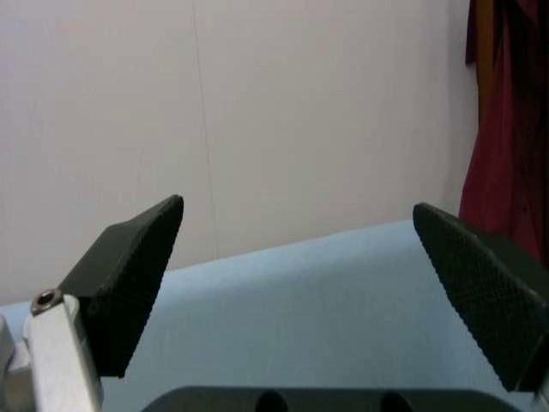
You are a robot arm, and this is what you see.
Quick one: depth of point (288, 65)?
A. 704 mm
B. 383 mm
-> A.
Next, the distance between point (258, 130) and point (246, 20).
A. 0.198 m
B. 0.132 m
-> A.
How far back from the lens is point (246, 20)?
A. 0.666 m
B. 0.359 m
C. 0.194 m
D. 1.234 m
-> A.
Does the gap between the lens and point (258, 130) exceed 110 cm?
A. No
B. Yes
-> A.
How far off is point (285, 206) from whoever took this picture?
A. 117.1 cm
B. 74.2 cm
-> B.
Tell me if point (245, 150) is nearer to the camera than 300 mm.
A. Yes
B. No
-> B.
